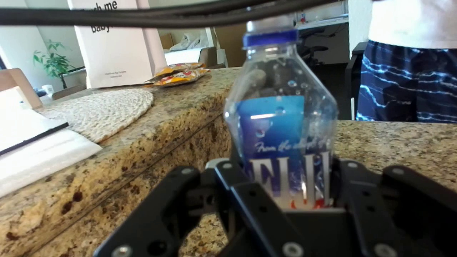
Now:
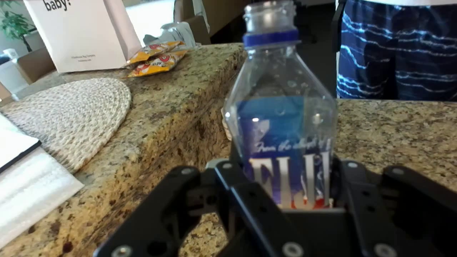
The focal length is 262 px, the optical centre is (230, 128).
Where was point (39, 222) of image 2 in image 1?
[56, 174]
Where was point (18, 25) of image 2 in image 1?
[60, 65]
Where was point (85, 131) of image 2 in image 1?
[109, 119]
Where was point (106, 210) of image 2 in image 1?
[118, 174]
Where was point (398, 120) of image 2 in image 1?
[407, 137]
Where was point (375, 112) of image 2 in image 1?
[384, 131]
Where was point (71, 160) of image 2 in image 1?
[93, 136]
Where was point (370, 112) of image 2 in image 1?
[379, 131]
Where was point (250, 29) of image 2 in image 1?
moved
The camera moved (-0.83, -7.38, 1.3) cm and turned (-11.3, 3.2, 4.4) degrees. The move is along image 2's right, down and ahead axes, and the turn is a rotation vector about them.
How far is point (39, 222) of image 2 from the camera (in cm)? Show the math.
Same point in image 1: (56, 174)
Lens distortion: small
With the camera's turn undone = (56, 174) rotated by (11.3, -3.2, -4.4) degrees = (40, 137)
Shift in y = 137 - 222 = -85 px
Pixels from centre = 137 - 128 = 9 px
Depth = (focal length · move down - pixels from centre · move ahead) / shift = (262 · (-7.38) - 9 · 1.3) / (-85) = (-1933.56 - 11.7) / (-85) = -1945.26 / (-85) = 22.9 cm
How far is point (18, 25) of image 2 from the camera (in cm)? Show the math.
Same point in image 1: (60, 65)
Lens distortion: small
With the camera's turn undone = (60, 65) rotated by (11.3, -3.2, -4.4) degrees = (19, 19)
Shift in y = 19 - 25 = -6 px, too small to triangulate
Estimated depth ≈ 291.7 cm
